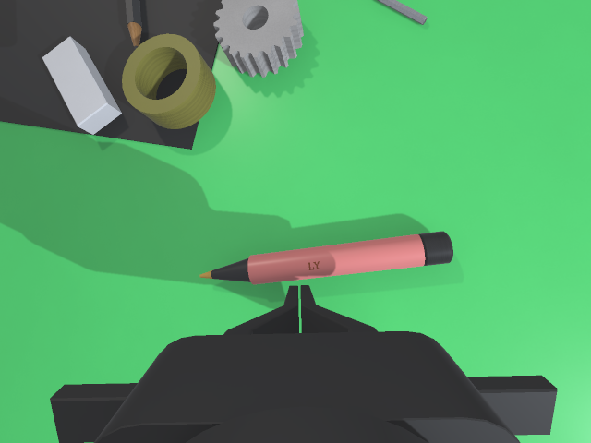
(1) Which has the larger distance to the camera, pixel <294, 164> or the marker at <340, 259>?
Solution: pixel <294, 164>
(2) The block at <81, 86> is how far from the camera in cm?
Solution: 17.8
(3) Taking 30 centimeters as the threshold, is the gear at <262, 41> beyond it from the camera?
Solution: no
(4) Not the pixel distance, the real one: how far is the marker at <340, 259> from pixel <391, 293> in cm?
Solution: 3.4
